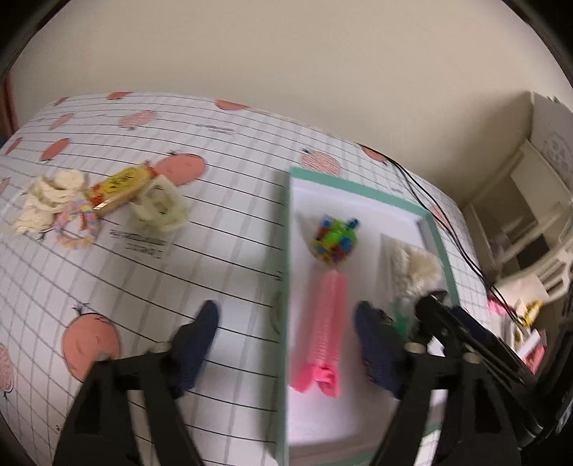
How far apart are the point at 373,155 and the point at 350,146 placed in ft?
0.169

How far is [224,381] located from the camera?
140 millimetres

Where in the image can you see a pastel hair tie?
[77,219]

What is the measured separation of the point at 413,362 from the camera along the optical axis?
0.065 metres

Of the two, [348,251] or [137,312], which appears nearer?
[137,312]

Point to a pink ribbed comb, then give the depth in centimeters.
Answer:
(328, 323), 16.1 centimeters

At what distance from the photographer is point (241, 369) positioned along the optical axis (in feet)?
0.489

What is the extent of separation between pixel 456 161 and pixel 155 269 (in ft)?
2.031

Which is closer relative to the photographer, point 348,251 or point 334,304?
point 334,304

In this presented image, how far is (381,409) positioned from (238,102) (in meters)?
0.536

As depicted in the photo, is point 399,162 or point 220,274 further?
point 399,162

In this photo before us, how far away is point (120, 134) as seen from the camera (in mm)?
239

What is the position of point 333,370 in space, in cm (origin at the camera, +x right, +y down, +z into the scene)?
(3.6, 9.1, 14.2)

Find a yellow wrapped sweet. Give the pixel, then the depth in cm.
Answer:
[122, 186], 16.9 cm

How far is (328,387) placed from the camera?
142mm

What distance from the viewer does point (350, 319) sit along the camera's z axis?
193 mm

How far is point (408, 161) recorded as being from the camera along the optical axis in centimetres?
42.9

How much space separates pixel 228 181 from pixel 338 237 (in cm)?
14.2

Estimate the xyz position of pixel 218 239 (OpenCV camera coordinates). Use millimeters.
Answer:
(-63, -6, 201)

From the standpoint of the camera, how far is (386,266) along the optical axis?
0.758 ft
